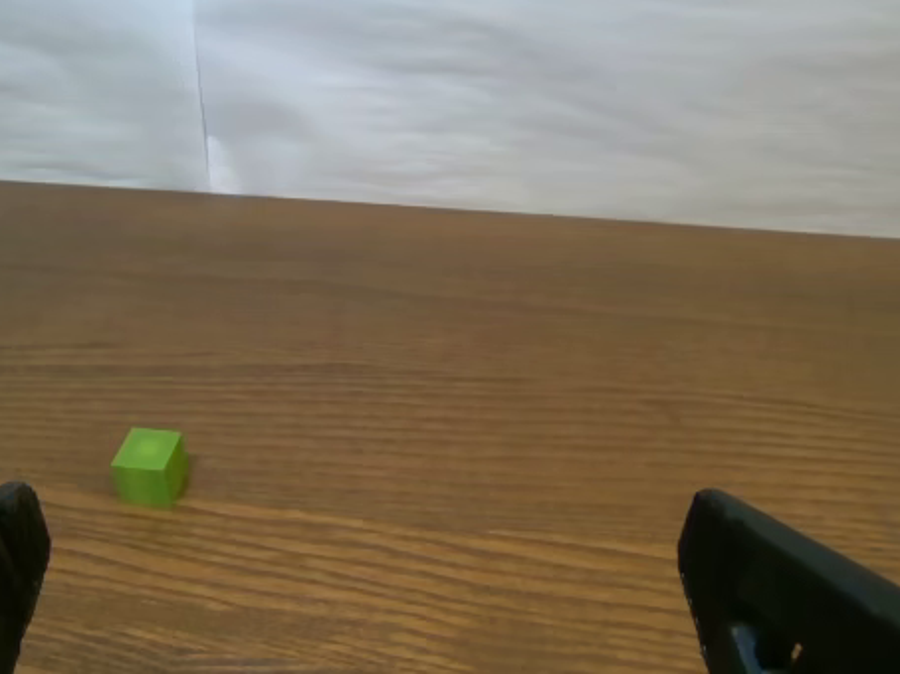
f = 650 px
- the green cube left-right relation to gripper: left
